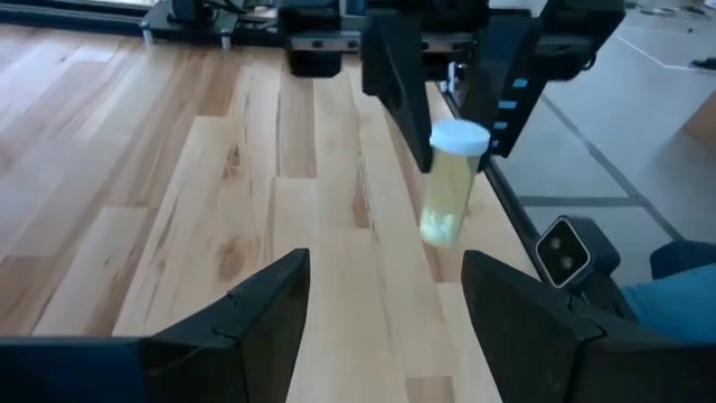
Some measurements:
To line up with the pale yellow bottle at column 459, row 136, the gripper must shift right.
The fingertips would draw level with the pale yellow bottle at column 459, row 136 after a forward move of 7.2 centimeters.
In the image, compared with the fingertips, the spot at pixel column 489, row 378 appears lower.
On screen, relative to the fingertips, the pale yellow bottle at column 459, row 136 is higher.
